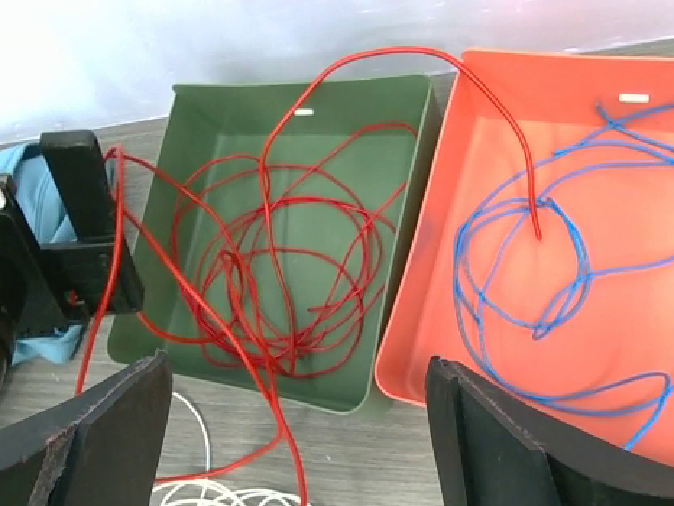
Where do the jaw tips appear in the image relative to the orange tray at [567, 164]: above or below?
The jaw tips appear below the orange tray at [567, 164] in the image.
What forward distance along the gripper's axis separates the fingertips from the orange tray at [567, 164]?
Roughly 20.4cm.
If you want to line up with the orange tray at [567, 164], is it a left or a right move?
Looks like right.
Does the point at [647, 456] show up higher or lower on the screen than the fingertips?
The point at [647, 456] is lower in the shot.
